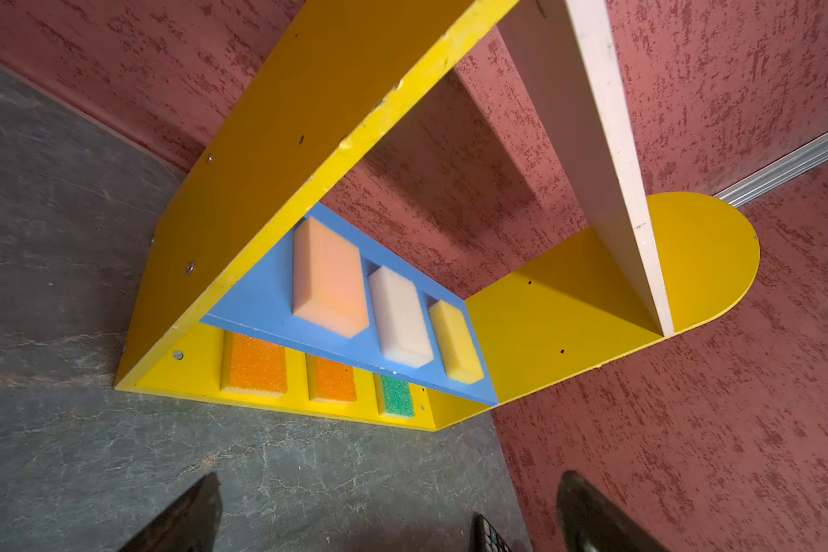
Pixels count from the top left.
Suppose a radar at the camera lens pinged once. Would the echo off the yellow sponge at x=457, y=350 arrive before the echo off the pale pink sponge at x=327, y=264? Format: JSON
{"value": "no"}
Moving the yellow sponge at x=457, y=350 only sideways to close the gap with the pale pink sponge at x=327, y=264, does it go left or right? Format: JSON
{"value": "left"}
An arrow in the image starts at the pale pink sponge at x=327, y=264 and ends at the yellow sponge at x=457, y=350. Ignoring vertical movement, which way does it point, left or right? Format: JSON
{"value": "right"}
